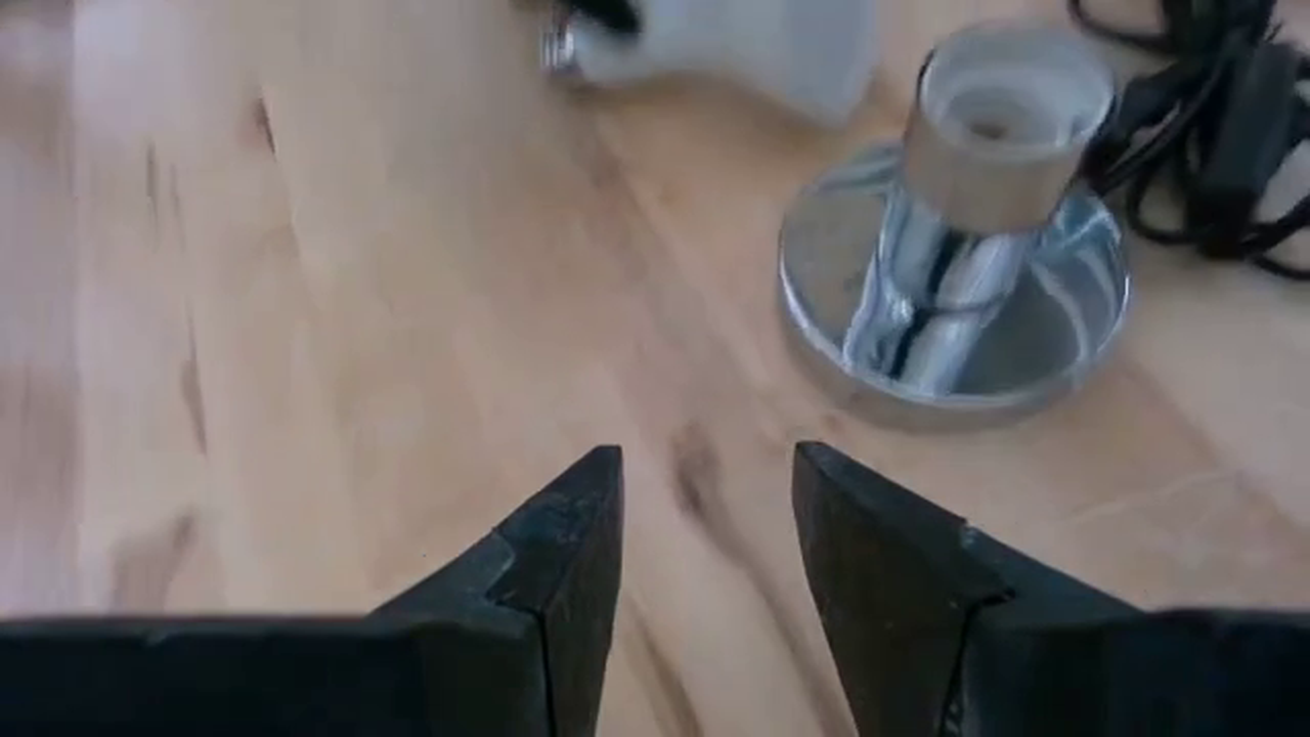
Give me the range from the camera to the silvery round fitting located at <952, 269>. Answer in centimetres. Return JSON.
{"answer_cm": 17.0}
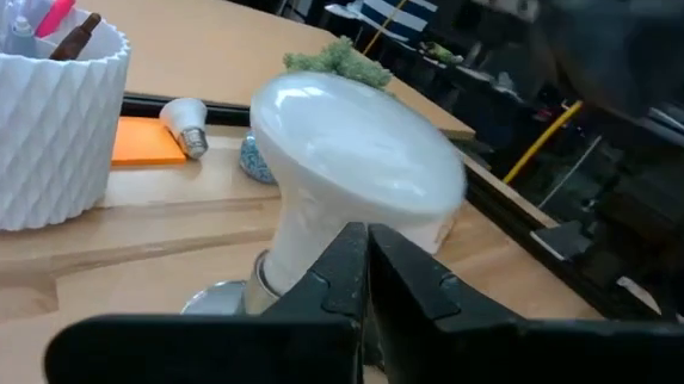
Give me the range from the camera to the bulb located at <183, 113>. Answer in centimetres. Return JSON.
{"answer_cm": 39.2}
